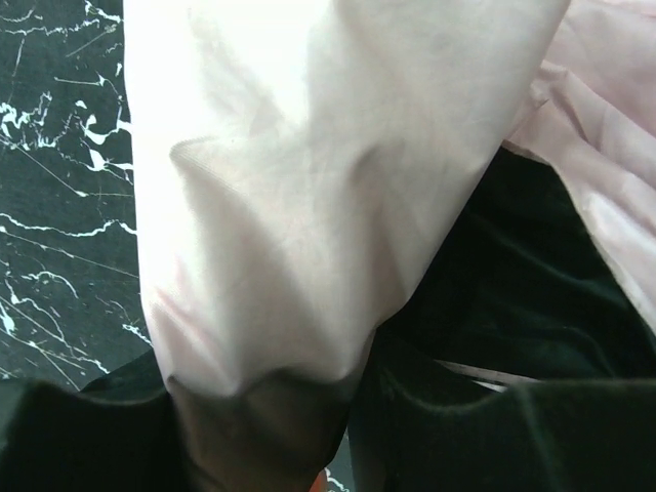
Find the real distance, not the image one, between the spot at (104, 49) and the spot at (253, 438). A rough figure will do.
~17 centimetres
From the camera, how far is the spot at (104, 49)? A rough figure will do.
~17 centimetres
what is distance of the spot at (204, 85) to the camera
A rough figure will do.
~6 centimetres
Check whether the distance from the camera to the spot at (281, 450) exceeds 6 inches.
No
